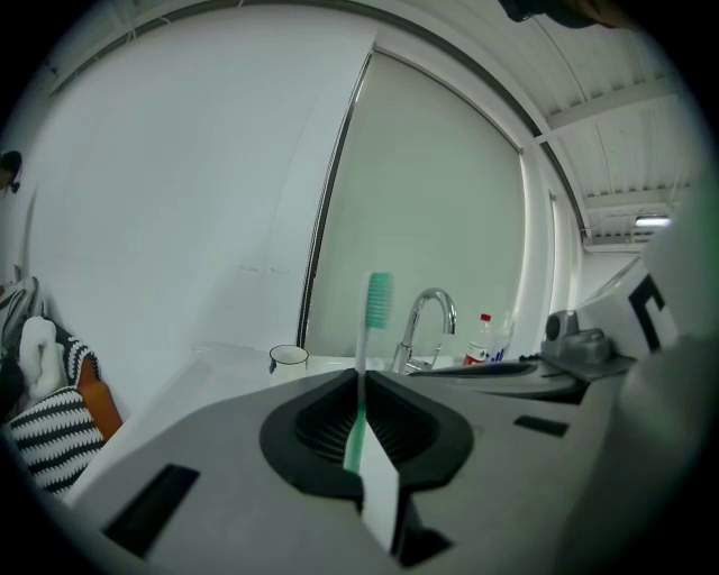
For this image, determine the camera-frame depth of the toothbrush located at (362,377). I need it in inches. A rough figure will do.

4 inches

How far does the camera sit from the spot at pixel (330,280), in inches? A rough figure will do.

22 inches

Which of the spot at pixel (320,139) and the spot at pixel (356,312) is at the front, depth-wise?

the spot at pixel (320,139)

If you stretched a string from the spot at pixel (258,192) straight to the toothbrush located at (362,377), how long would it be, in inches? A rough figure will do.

17 inches

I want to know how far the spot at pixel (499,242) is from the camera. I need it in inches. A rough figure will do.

35 inches

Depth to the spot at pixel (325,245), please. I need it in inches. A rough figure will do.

22 inches

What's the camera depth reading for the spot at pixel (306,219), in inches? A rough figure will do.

15 inches

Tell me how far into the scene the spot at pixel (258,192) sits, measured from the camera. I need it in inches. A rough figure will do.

13 inches

